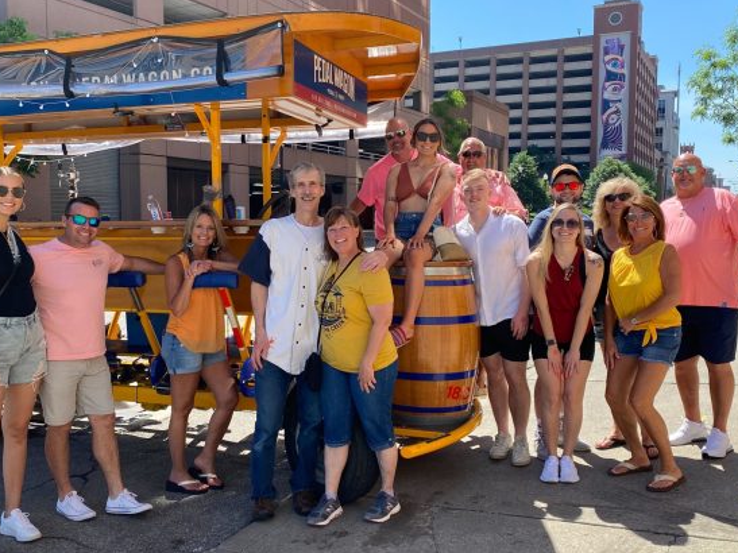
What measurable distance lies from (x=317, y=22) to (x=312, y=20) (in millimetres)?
38

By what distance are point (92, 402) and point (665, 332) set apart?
3214 millimetres

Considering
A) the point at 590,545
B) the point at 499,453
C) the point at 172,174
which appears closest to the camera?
the point at 590,545

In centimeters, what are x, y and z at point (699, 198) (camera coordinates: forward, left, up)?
(498, -212, 50)

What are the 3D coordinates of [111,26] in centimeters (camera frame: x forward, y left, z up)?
(2828, 976, 948)

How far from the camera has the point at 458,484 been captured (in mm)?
4539

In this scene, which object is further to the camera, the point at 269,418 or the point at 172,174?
the point at 172,174

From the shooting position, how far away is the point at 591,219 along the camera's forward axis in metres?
5.70

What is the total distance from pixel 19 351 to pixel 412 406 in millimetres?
2107

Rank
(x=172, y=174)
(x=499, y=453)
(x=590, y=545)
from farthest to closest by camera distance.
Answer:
(x=172, y=174) → (x=499, y=453) → (x=590, y=545)

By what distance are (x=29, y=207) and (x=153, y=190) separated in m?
4.40

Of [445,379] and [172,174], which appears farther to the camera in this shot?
[172,174]

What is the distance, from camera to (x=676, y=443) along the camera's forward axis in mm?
5259

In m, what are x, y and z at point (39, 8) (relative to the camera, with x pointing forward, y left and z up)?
(25.28, 11.19, 9.11)

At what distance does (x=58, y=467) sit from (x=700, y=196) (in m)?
4.22

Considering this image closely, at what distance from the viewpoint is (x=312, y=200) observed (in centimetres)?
392

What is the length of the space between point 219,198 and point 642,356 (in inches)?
108

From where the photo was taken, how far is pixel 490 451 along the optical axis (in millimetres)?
5044

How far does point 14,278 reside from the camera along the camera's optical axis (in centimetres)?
349

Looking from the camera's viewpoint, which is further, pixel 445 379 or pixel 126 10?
pixel 126 10

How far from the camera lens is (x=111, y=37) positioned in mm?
4801

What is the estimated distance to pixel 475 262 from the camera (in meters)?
4.68

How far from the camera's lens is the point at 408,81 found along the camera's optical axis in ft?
20.7
